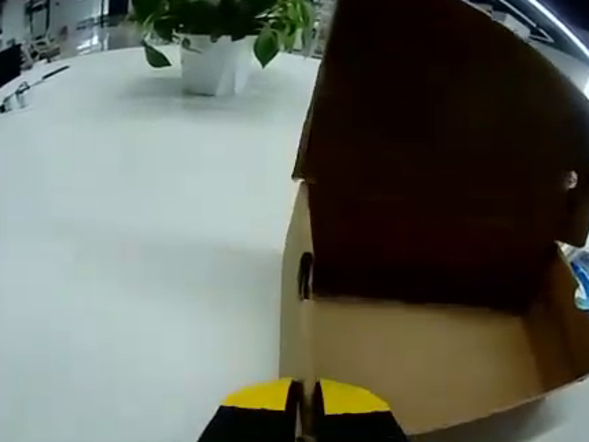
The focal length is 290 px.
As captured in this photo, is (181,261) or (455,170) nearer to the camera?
(455,170)

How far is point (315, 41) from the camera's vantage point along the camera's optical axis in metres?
2.599

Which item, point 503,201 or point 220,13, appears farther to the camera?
point 220,13

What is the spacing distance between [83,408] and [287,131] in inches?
17.26

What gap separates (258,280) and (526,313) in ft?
0.956

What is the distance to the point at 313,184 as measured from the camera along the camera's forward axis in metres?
0.190

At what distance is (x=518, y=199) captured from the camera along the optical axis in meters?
0.185

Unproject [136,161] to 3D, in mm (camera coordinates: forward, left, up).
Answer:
(331, 205, 81)

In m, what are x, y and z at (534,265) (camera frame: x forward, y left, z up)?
(0.221, -0.248, -0.040)

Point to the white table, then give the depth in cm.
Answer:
(88, 246), 22.7 cm

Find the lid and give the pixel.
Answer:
(445, 122)

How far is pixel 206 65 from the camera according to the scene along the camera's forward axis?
0.464 m

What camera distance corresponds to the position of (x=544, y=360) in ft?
0.609

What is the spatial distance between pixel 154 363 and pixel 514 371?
0.310m

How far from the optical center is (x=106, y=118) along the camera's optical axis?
41.0cm

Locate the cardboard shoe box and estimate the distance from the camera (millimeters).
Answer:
(431, 342), 202 millimeters

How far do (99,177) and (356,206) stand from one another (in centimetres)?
30.6

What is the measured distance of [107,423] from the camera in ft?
0.419

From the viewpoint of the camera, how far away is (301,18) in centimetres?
45.4

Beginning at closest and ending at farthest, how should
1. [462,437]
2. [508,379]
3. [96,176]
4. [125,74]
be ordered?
[462,437] → [508,379] → [96,176] → [125,74]
